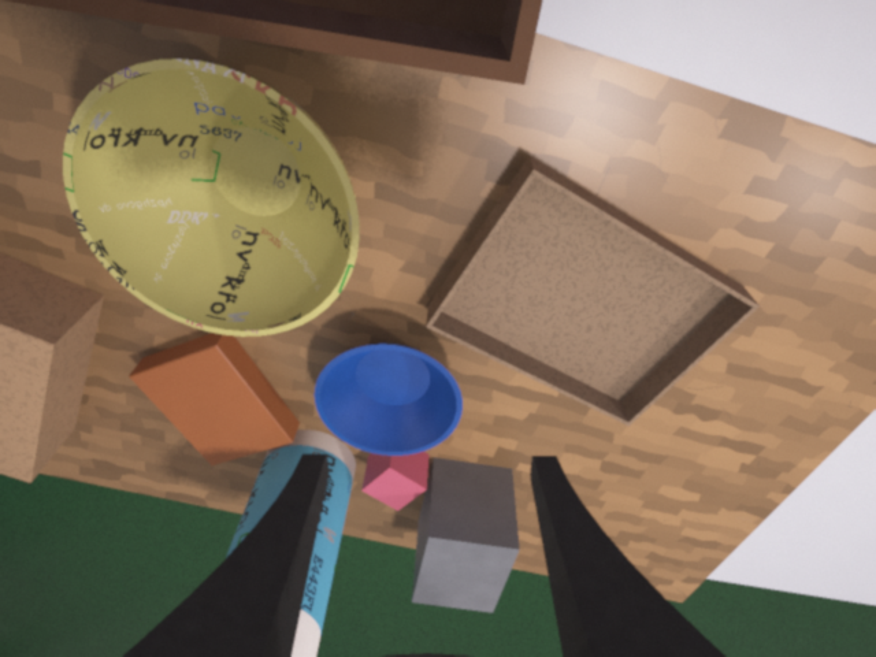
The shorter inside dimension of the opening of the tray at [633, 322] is 10.0 cm.
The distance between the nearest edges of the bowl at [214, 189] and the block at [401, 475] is 13.9 cm.
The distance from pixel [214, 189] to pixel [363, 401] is 15.7 cm.
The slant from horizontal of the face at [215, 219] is 49 degrees.
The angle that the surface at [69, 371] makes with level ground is 90 degrees.
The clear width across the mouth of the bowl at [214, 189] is 11.9 cm.
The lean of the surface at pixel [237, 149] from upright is 90 degrees.
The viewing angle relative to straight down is 35 degrees.
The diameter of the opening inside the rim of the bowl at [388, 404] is 8.2 cm.
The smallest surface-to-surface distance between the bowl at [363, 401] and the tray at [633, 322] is 1.4 cm.
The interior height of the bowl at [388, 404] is 2.5 cm.
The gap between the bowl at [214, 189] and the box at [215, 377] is 5.4 cm.
